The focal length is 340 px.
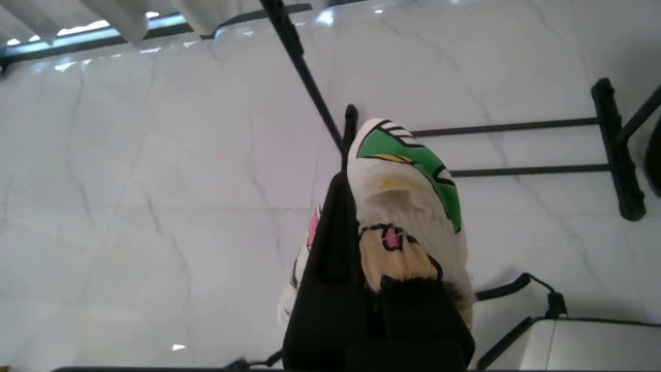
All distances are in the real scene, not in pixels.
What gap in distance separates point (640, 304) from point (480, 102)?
636 millimetres

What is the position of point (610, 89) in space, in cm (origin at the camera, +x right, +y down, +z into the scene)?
(76.3, -27.1, 89.6)

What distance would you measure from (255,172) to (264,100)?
1.009 ft

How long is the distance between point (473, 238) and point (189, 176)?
0.970 metres

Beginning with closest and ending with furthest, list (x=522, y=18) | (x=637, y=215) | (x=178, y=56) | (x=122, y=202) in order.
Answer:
(x=637, y=215), (x=522, y=18), (x=122, y=202), (x=178, y=56)

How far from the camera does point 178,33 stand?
1.601 metres

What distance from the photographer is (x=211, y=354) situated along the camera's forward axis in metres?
0.933

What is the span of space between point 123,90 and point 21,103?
2.207 feet

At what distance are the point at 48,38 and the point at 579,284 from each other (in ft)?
8.073

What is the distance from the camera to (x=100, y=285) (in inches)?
44.36

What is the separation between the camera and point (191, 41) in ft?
5.101

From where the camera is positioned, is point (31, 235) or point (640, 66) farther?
point (31, 235)

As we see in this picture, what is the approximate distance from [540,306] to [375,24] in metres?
1.092

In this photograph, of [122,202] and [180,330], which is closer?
[180,330]

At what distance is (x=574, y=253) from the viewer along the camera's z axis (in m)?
0.797

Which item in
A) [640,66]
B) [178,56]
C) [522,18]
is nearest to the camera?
[640,66]

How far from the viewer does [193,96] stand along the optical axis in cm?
139.4

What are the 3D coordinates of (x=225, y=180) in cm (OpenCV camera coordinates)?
(-35.9, -3.1, 117.0)

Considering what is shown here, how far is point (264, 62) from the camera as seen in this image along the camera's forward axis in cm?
136.6

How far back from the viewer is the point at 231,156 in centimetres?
120.8

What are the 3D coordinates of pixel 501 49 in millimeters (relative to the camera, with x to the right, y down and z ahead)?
(567, -461, 1088)

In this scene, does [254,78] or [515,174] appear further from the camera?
[254,78]

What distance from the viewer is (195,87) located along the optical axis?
1.416 m
